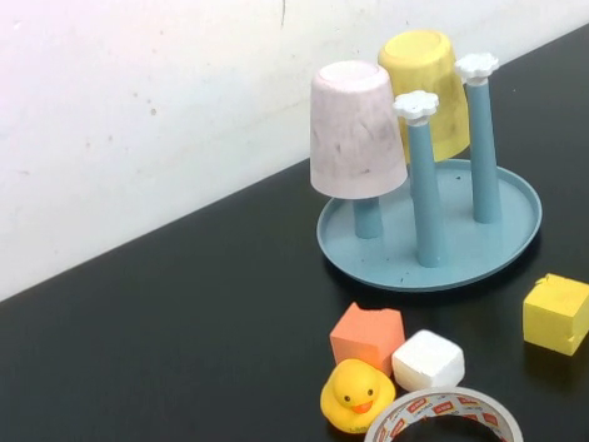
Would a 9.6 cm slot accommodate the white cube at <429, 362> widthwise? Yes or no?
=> yes
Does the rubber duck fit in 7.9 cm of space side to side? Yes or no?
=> yes
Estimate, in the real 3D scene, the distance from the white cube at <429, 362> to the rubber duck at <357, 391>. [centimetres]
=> 5 cm
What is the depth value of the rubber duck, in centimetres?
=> 47 cm
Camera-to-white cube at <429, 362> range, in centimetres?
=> 48 cm
